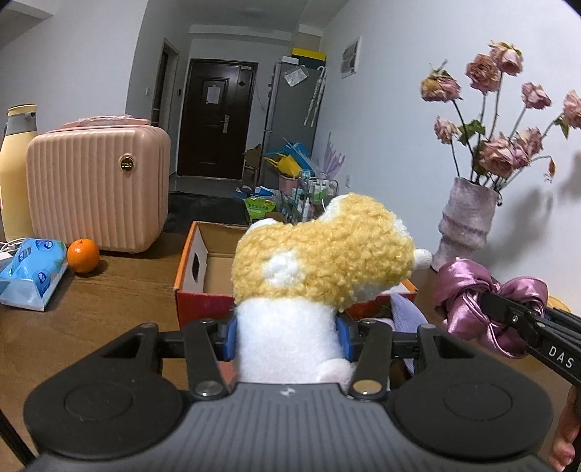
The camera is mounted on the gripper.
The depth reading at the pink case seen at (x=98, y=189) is 38.0 centimetres.
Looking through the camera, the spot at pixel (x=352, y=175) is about 181.2 centimetres away.
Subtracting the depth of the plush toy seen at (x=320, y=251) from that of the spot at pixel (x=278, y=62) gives 235.0 centimetres.
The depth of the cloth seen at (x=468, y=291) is 17.4 centimetres.
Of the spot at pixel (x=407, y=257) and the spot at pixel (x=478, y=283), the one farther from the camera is the spot at pixel (x=478, y=283).
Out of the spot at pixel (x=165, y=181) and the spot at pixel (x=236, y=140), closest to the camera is the spot at pixel (x=165, y=181).
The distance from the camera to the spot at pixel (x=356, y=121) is 179.5 centimetres.
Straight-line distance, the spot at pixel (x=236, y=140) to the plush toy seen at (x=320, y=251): 472.5 centimetres.
